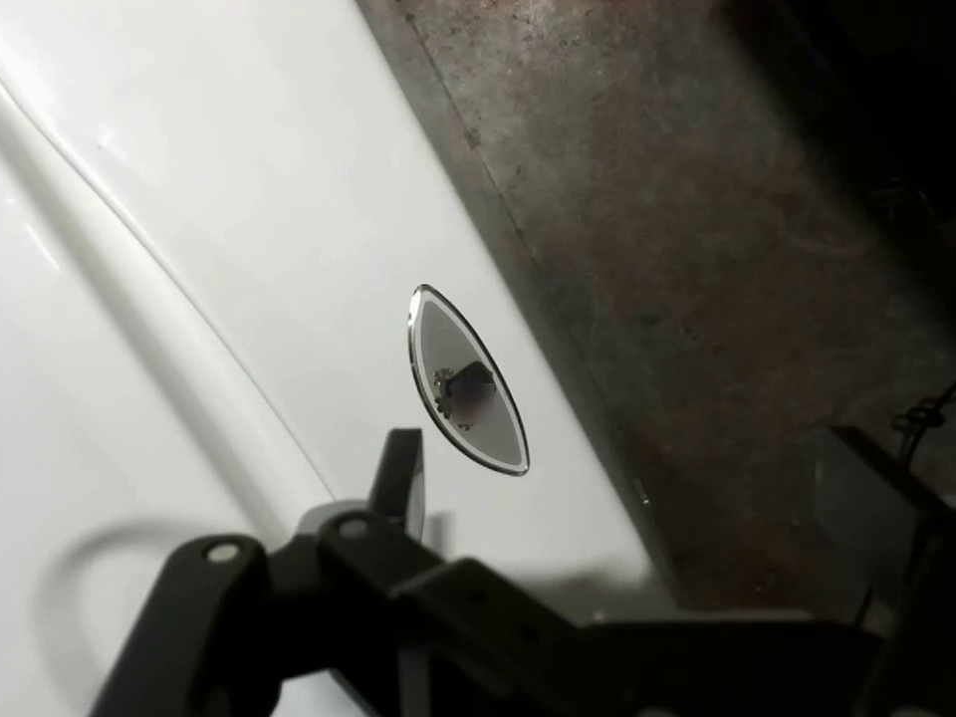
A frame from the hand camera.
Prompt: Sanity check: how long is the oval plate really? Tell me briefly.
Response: Roughly 3.6 inches.

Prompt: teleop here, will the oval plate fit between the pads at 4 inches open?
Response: yes

